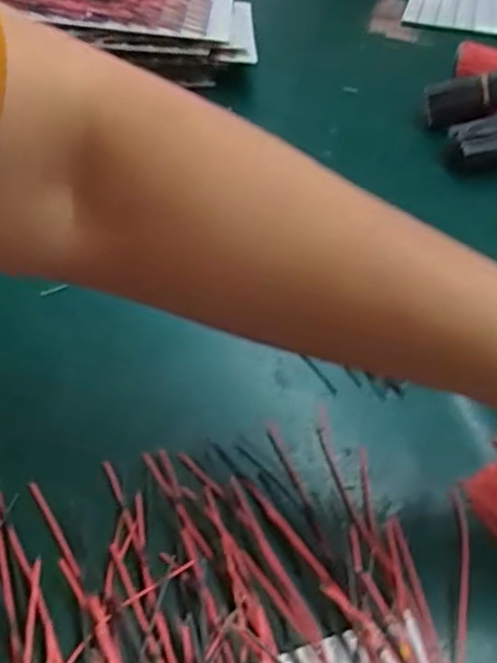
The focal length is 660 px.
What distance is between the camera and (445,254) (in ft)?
0.776

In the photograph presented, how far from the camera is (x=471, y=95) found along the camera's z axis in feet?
1.994

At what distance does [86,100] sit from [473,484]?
0.816 ft

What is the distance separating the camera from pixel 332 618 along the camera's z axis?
0.272 meters

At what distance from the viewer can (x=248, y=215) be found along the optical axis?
23.6 centimetres

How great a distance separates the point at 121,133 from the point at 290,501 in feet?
0.617

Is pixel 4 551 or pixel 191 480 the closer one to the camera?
pixel 4 551

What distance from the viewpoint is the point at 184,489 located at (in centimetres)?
31.5

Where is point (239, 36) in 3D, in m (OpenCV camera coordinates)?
(-0.009, -0.302, 0.672)

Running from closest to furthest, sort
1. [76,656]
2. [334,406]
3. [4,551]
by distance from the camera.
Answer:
[76,656]
[4,551]
[334,406]

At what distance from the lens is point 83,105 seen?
0.216 meters

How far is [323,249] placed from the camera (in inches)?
9.30

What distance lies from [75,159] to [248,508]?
6.95 inches

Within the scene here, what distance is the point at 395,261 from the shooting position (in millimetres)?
233

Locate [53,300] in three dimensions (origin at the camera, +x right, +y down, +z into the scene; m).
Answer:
(-0.125, -0.020, 0.424)

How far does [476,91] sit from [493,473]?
411 mm

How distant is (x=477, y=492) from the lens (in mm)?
321

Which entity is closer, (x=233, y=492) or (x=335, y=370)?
(x=233, y=492)

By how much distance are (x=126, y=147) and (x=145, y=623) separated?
0.595 ft

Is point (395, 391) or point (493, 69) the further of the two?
point (493, 69)

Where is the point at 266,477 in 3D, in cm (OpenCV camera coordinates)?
(0.9, 7.3, 32.7)

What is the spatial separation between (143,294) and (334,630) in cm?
15.7

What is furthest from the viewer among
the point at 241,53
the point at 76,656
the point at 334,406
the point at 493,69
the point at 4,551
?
the point at 241,53
